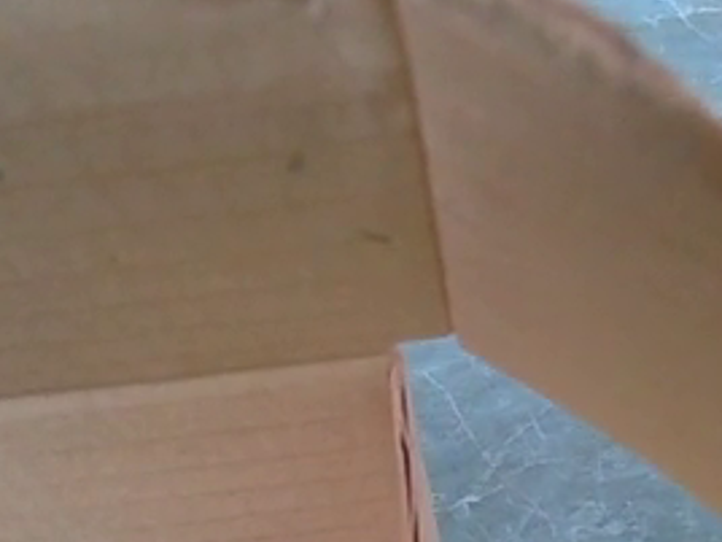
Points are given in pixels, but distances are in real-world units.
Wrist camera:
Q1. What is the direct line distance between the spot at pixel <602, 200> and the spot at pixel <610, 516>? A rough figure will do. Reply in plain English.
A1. 18 centimetres

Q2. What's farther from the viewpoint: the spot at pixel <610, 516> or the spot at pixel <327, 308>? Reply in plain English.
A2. The spot at pixel <610, 516> is further.

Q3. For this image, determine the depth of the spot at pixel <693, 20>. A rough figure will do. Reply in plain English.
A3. The depth is 36 centimetres.

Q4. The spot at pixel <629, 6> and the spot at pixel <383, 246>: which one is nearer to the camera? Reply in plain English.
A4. Should be the spot at pixel <383, 246>.

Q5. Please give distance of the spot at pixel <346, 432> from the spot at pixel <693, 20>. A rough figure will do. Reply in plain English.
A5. Looks like 32 centimetres.

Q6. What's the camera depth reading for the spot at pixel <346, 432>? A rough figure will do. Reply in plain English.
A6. That's 8 centimetres.

